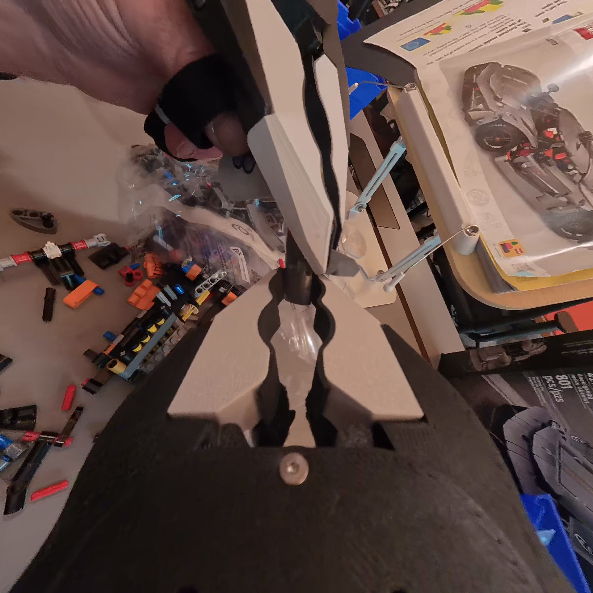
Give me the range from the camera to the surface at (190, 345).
~8.3 cm
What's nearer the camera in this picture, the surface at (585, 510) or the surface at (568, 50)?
the surface at (568, 50)
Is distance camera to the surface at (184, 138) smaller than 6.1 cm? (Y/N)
N
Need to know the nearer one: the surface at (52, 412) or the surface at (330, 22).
the surface at (330, 22)
